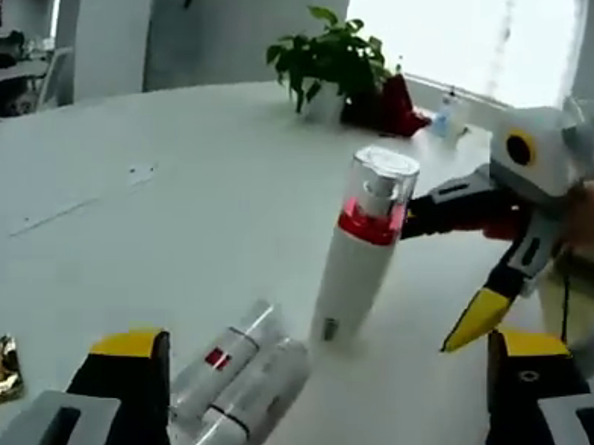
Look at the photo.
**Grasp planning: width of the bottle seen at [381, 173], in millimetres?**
Roughly 40mm

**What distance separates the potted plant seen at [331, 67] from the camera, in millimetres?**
Roughly 859mm

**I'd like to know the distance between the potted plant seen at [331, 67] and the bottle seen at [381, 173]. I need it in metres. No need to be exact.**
Roughly 0.75m

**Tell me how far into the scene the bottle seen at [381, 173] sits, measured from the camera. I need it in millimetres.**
Roughly 183mm

